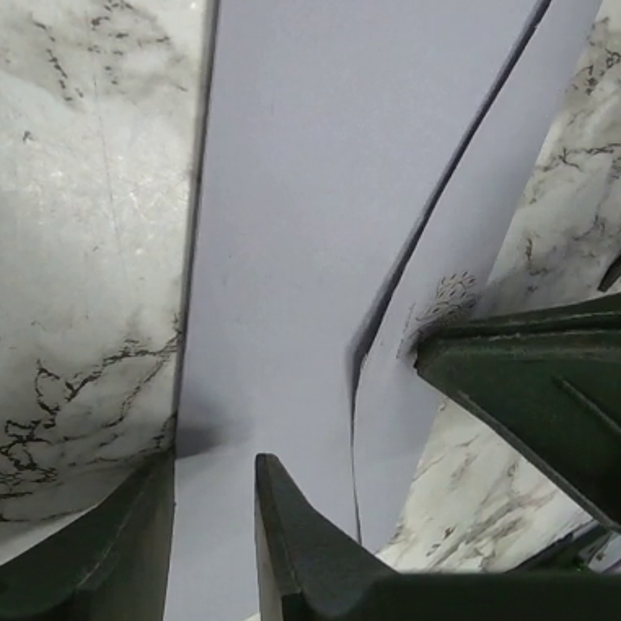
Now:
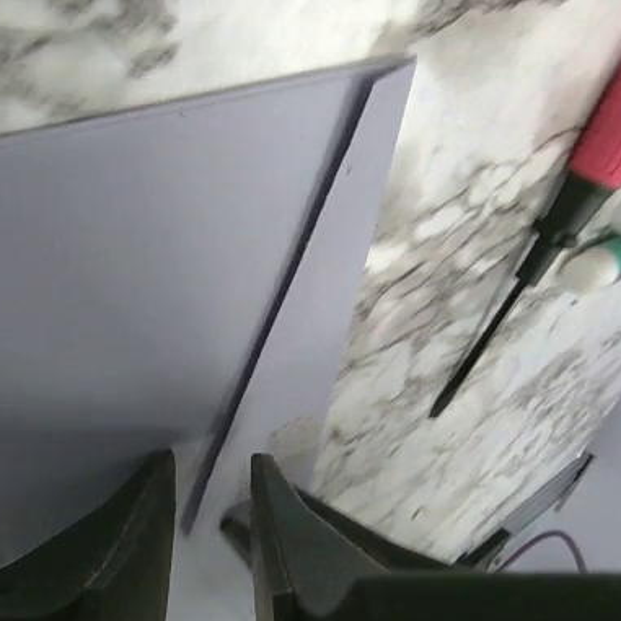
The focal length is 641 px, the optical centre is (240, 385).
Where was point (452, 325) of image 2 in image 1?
out of view
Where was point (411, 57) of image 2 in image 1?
out of view
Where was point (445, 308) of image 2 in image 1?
out of view
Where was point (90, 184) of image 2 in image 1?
out of view
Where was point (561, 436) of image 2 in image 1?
out of view
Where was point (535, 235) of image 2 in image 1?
out of view
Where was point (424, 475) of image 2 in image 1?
hidden
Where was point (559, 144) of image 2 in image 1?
out of view
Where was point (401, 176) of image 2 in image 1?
out of view
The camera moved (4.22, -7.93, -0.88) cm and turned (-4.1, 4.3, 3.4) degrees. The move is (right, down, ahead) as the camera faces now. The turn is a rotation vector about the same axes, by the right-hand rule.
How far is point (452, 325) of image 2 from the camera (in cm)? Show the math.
Same point in image 1: out of view, so can't triangulate
Depth by eye: about 23.3 cm
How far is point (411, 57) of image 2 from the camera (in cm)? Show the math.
Same point in image 1: out of view, so can't triangulate
Depth by eye: about 13.3 cm
